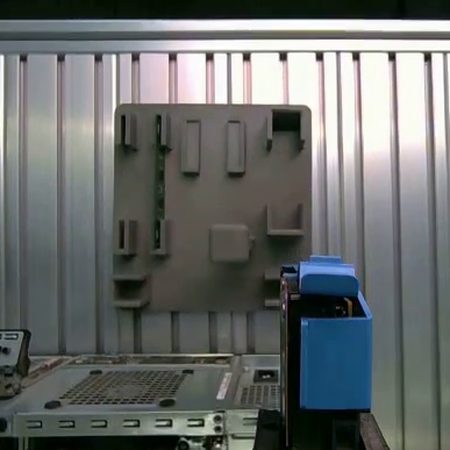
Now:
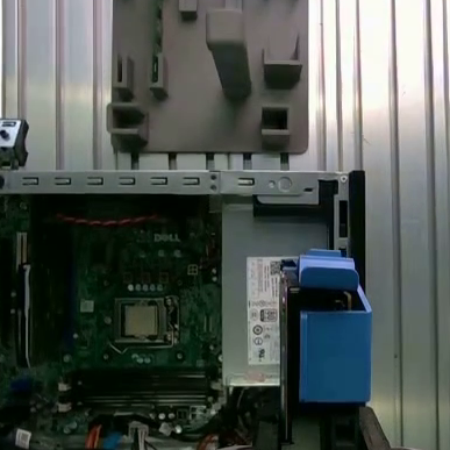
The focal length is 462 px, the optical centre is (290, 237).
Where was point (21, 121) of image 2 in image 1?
[23, 329]
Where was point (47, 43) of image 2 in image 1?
[48, 201]
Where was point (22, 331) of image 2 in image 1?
out of view
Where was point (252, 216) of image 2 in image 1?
hidden
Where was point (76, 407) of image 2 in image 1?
out of view
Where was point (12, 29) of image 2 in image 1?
[13, 187]
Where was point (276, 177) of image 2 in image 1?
hidden
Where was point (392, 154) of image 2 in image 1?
[395, 308]
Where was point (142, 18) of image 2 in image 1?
[143, 177]
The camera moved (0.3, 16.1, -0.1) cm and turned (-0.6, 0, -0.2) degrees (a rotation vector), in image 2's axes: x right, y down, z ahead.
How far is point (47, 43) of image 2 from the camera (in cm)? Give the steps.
In image 1: (48, 201)
Lens distortion: small
Without the rotation = (48, 201) rotated by (0.6, 0, 0.2) degrees = (48, 195)
Shift in y = 195 - 43 = 152 px
Pixels from centre = 195 - 237 = -42 px
Depth = (focal length · move down - pixels from centre · move ahead) / shift = (462 · 16.1 - (-42) · (-0.1)) / 152 = (7438.2 - 4.2) / 152 = 7434 / 152 = 48.9 cm
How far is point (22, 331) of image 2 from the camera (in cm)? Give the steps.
In image 1: out of view, so can't triangulate
Depth ≈ 39.1 cm
